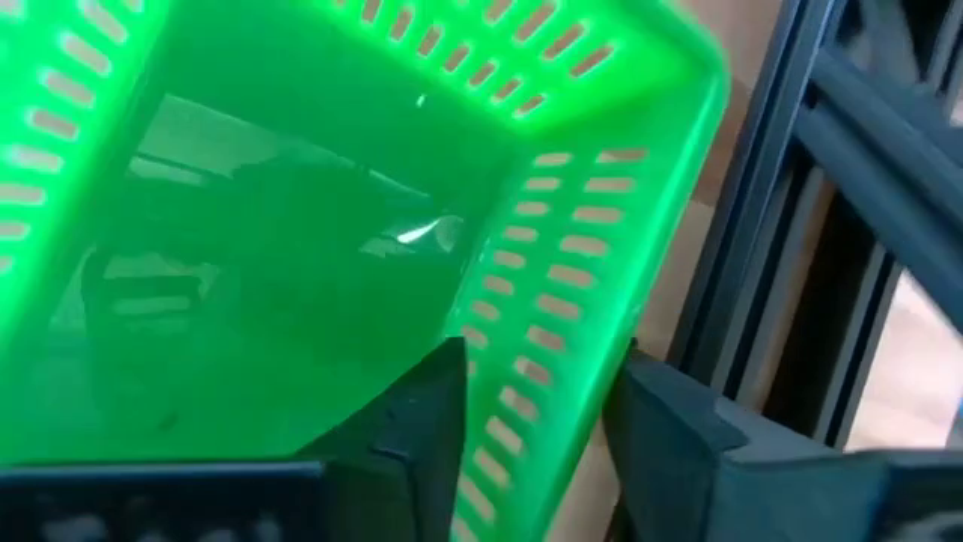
> I need the approach-axis distance from the fingertips to the green basket near [301, 226].
Looks like 1.2 centimeters.
> Does the green basket near [301, 226] appear on the left or right relative to the tool tip?
Easy: left.
